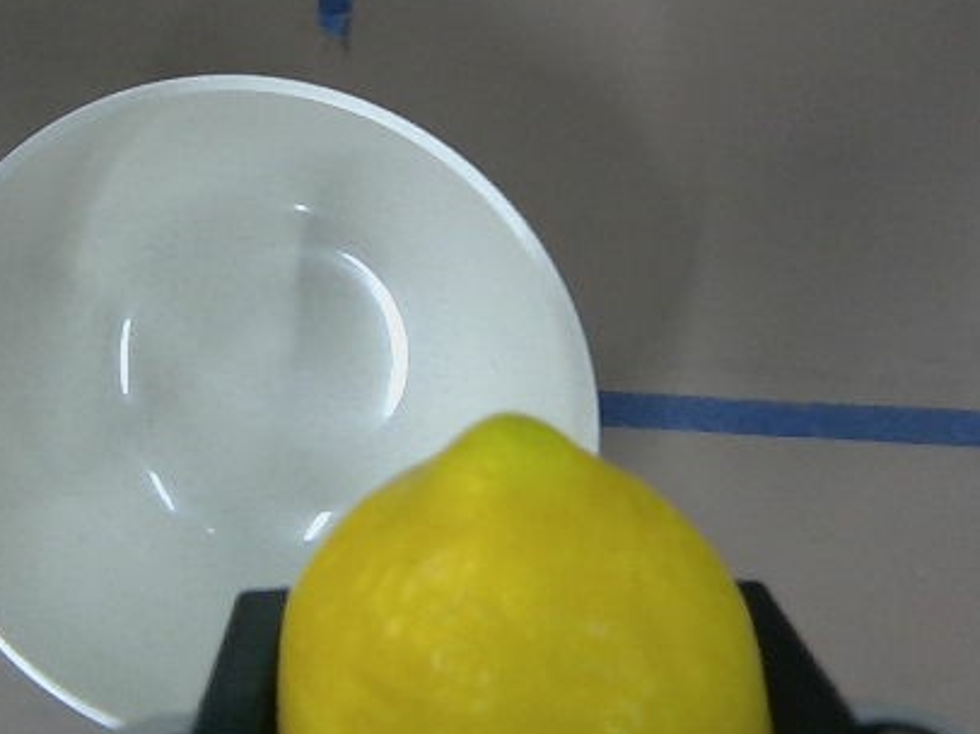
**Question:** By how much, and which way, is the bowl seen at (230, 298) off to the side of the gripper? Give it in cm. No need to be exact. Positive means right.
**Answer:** -6

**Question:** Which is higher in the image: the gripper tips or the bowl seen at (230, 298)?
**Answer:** The bowl seen at (230, 298)

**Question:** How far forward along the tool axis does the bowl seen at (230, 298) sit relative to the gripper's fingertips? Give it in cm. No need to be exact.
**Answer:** 15

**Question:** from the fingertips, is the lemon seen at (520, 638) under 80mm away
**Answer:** Yes

